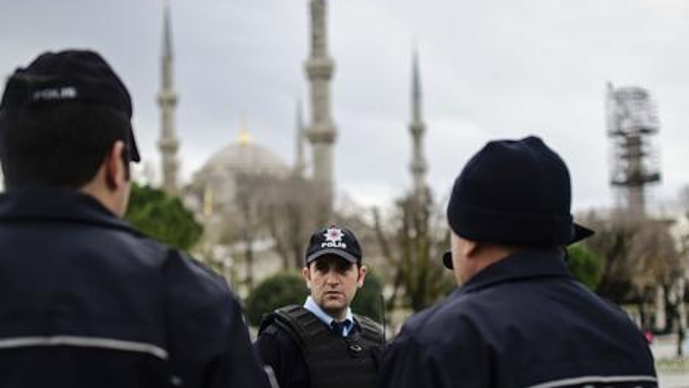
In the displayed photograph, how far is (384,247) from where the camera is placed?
99.4 ft

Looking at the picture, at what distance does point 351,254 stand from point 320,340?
1.83ft

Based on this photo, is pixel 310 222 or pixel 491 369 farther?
pixel 310 222

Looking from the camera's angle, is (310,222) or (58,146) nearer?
(58,146)

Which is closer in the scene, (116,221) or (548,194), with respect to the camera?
(116,221)

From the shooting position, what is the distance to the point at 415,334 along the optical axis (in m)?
2.21

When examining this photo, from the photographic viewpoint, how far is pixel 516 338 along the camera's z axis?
7.28 ft

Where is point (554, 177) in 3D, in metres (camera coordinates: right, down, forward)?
(0.57, -0.05, 2.52)

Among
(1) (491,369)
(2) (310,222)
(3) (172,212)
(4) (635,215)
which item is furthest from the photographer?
(4) (635,215)

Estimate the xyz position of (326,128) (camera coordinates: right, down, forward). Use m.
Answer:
(-1.18, -4.37, 61.43)

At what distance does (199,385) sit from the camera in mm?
1849

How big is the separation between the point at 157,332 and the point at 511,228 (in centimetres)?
104

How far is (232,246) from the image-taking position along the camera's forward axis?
64817 mm

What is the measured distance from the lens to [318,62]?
62.1 meters

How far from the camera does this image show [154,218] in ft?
129

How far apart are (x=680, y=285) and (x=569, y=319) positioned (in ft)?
176

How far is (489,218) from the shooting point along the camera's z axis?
96.3 inches

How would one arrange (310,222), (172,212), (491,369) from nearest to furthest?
(491,369), (172,212), (310,222)

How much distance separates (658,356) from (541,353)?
99.8ft

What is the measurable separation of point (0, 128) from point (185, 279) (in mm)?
580

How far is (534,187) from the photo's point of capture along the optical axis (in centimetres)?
246

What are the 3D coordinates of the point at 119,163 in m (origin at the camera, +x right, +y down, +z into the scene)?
(-0.51, -0.07, 2.06)

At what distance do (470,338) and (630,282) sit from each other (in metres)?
43.9
